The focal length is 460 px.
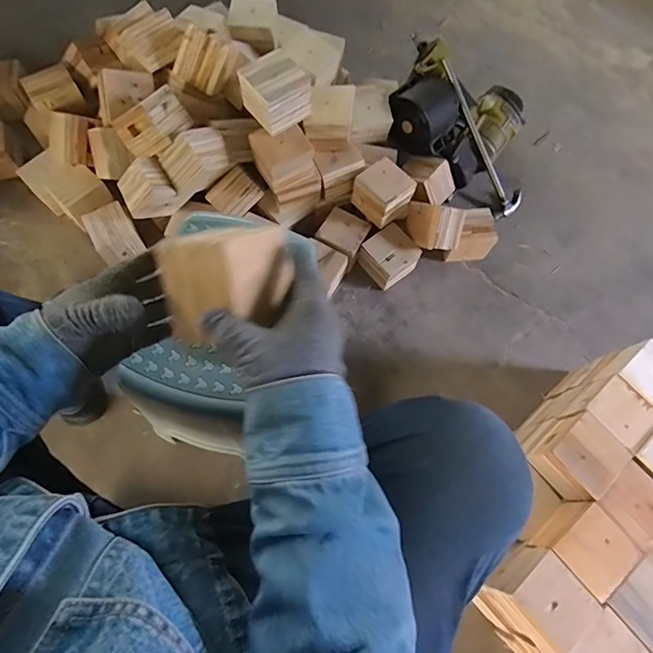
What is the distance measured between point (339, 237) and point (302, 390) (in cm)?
69.9

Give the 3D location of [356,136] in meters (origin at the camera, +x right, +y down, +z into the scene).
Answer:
(0.066, -0.424, 1.029)

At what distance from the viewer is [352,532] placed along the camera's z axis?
12.89 inches

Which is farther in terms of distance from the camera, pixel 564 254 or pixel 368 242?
pixel 564 254

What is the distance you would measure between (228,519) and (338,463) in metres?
0.183

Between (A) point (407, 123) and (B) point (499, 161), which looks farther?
(B) point (499, 161)

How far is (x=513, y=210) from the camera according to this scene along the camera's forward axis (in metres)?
1.115

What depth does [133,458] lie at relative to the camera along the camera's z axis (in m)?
0.855

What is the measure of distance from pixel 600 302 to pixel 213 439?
0.884 meters

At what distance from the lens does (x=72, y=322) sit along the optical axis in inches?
15.35

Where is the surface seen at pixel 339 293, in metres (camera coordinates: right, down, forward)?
(0.028, -0.071, 1.010)

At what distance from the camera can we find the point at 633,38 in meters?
1.448

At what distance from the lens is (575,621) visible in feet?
1.925

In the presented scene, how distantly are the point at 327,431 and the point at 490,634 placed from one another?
26.37 inches

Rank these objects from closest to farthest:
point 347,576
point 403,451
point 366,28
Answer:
1. point 347,576
2. point 403,451
3. point 366,28

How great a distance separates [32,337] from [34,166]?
32.53 inches

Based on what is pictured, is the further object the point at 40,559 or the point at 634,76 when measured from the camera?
the point at 634,76

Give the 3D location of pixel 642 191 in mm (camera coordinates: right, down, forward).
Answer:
(812, -346, 1184)

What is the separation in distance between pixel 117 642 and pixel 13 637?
65 millimetres

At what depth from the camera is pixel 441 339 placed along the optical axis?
0.975 meters

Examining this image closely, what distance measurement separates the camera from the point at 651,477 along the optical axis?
26.15 inches

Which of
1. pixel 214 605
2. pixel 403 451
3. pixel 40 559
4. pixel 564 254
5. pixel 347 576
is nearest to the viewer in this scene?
pixel 40 559

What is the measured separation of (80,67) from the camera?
104.1cm
